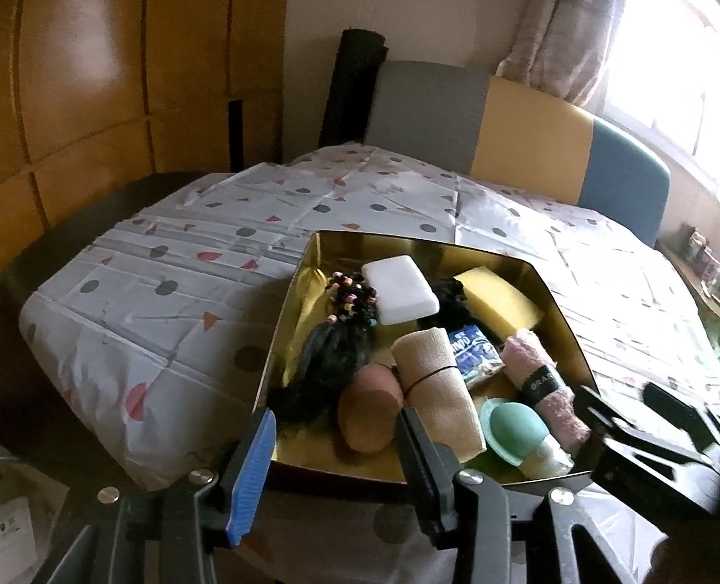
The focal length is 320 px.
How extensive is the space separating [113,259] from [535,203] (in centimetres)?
101.9

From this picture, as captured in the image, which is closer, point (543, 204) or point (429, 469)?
point (429, 469)

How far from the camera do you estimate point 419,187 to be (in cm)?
65.9

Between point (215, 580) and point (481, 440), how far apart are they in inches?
6.98

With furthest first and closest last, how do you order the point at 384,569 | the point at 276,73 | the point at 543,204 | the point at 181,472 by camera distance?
the point at 276,73
the point at 543,204
the point at 181,472
the point at 384,569

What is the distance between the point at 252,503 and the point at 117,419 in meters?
0.224

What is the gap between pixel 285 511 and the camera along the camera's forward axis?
6.82 inches

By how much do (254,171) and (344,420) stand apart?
649 mm

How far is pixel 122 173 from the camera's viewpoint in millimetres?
674

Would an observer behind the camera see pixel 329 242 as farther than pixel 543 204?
No

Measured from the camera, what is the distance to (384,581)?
0.142 meters

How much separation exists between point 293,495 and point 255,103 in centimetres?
137.9

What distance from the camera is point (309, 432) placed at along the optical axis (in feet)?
0.725

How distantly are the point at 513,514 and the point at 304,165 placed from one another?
83.2 cm

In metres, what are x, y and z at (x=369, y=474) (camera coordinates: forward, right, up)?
(0.201, 0.009, -0.128)

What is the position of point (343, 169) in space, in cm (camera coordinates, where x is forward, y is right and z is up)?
(72.0, -3.5, 28.9)

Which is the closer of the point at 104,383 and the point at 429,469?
the point at 429,469

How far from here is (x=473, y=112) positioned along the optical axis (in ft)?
2.912

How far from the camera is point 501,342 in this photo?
0.978ft

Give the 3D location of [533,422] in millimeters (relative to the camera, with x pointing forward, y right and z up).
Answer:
(206, 135, -95)

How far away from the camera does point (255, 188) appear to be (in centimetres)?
59.2

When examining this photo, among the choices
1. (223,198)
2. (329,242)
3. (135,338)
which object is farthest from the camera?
(223,198)

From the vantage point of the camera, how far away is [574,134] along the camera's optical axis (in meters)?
0.789
